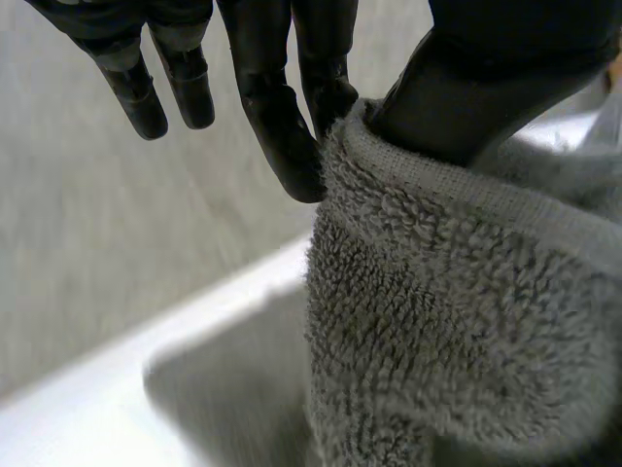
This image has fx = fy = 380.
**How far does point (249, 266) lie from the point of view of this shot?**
about 628 mm

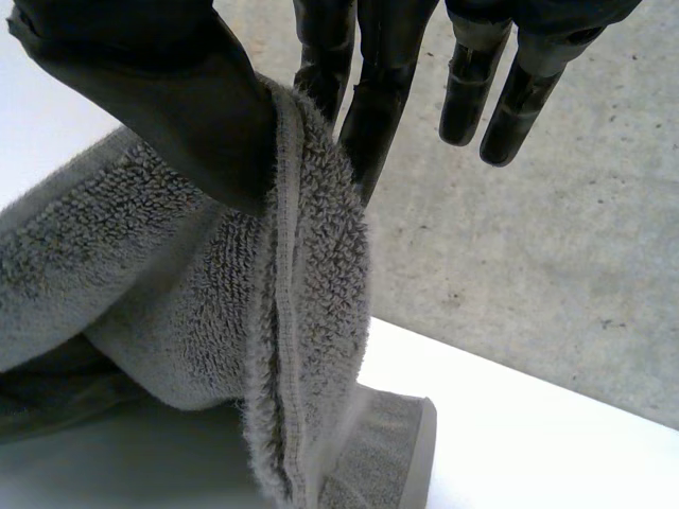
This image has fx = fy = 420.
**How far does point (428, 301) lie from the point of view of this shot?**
about 669 mm

